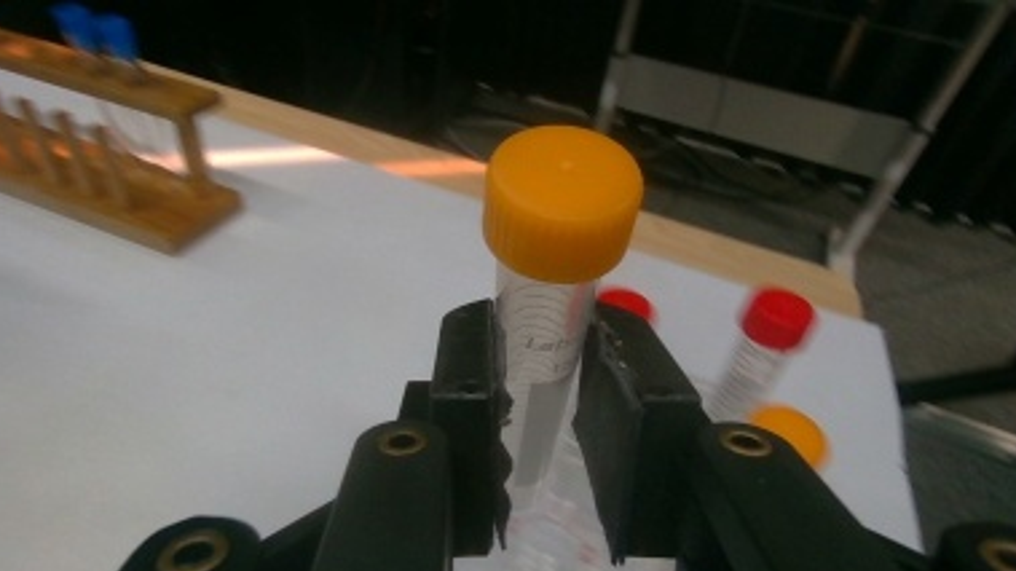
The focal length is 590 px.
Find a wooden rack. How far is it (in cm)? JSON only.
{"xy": [20, 151], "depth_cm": 38.7}
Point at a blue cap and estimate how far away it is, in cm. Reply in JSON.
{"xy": [81, 33], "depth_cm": 34.1}
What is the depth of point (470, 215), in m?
0.443
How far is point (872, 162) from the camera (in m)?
1.480
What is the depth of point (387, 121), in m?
1.693
